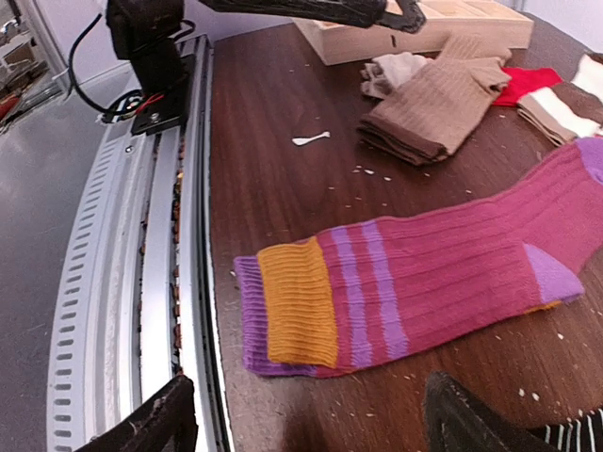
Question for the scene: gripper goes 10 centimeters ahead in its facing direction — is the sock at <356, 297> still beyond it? nope
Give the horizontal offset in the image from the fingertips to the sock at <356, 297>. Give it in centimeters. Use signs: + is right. 2.6
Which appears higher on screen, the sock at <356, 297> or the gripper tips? the sock at <356, 297>
